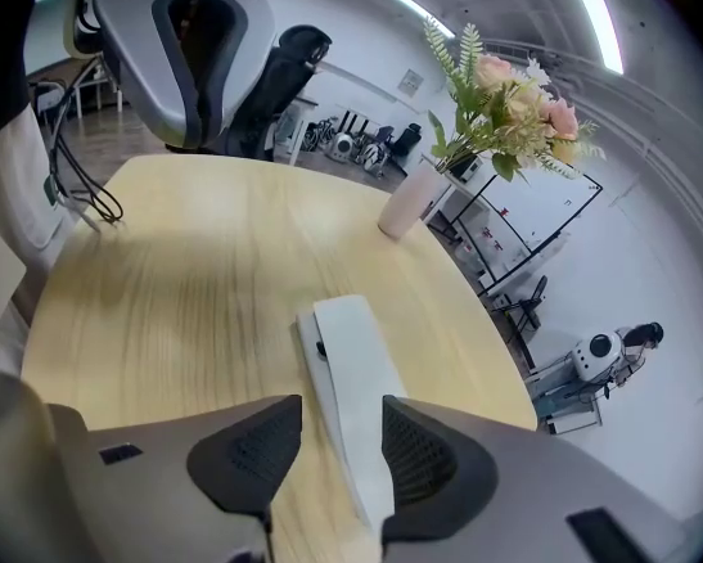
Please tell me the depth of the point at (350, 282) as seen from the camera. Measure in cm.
22.5cm
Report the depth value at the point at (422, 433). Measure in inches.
2.3in
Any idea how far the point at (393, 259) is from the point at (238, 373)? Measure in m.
0.258m
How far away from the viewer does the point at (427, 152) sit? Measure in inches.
147.0in
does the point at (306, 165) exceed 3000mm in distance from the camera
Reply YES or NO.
NO
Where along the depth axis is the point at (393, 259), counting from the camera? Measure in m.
0.303m
